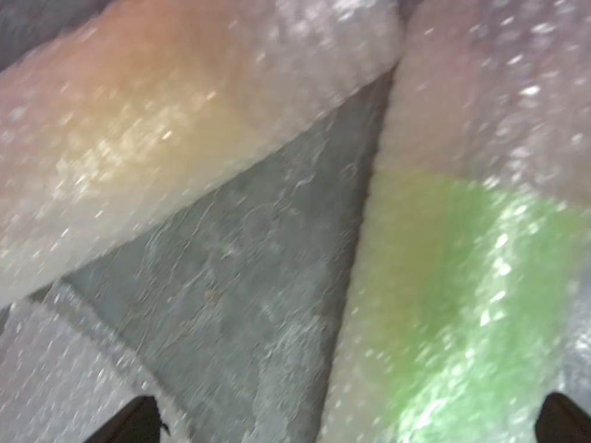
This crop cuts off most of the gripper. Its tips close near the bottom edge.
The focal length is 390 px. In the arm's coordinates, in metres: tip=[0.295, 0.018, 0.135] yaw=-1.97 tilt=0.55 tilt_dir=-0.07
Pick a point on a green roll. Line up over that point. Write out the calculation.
Green roll: at (456, 311)
Where the gripper would land: (374, 349)
Error right in the picture ≈ 0.030 m
Error up in the picture ≈ 0.018 m
Picture right, in the arm's axes = (cos(yaw), sin(yaw)) = (cos(-1.97), sin(-1.97)) = (-0.389, -0.921)
Picture up, in the arm's axes = (-sin(yaw), cos(yaw)) = (0.921, -0.389)
Move = error right × picture right + error up × picture up = 0.030 × (-0.389, -0.921) + 0.018 × (0.921, -0.389) = (0.005, -0.035) m
Goal = tip + move = (0.295, 0.018) + (0.005, -0.035) = (0.300, -0.017) m
Distance to move = √(0.005² + (-0.035)²) = 0.035 m
Lined up to begin with (within 0.02 m)? 0.035 ≥ 0.02, so no
